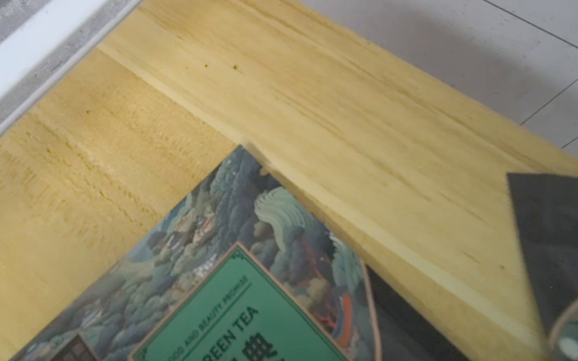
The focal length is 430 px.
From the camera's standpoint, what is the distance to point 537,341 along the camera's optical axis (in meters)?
0.128

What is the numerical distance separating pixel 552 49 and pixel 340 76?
320mm

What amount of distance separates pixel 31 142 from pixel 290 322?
0.280ft

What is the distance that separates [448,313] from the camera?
0.125 meters

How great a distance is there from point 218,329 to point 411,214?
63 mm

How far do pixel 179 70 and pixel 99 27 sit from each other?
3.3cm

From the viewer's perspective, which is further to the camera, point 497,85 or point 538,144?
point 497,85

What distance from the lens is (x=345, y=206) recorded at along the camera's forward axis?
130mm

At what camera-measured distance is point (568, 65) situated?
0.403m

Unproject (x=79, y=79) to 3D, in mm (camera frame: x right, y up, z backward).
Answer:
(-66, 30, -125)

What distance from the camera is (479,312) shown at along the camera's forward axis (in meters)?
0.127

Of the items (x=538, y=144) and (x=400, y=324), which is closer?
(x=400, y=324)

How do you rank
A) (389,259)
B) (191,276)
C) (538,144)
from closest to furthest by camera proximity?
1. (191,276)
2. (389,259)
3. (538,144)

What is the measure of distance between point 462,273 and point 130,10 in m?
0.125

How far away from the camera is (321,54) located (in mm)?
149

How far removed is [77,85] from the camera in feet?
0.406

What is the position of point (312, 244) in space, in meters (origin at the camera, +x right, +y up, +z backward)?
(0.005, -0.016, -0.120)

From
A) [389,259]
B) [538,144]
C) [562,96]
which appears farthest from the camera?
[562,96]

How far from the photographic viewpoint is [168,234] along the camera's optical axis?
0.109 m

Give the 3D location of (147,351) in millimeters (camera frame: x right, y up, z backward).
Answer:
(-33, -36, -96)

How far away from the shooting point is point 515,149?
0.150m

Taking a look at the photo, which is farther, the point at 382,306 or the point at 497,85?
the point at 497,85
